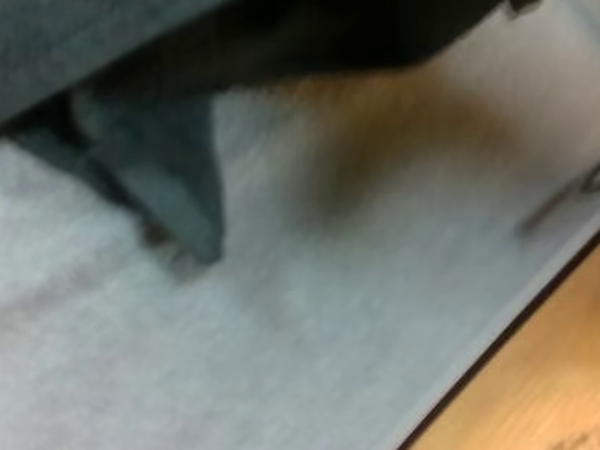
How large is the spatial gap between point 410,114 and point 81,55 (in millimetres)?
215

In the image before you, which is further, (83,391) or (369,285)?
(369,285)

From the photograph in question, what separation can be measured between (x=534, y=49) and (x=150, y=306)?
0.317 meters

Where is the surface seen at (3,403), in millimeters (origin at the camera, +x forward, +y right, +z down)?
(348, -109, 66)

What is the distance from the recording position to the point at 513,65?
56.7 centimetres

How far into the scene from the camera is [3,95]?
0.367 metres

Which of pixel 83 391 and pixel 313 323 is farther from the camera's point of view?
pixel 313 323

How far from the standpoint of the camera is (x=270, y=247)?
16.93 inches

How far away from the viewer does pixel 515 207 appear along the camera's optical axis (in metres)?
0.511

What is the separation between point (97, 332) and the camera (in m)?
0.376

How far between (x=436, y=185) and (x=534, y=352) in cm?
10.1

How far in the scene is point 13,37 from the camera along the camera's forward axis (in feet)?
1.153

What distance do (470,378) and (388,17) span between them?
0.180m

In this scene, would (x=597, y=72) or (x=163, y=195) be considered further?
(x=597, y=72)

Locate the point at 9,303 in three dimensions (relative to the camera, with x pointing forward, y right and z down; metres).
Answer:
(0.368, -0.112, 0.031)

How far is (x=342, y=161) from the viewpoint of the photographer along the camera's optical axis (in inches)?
18.62

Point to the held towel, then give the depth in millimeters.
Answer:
[89,0], 333 millimeters

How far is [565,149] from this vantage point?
552 mm
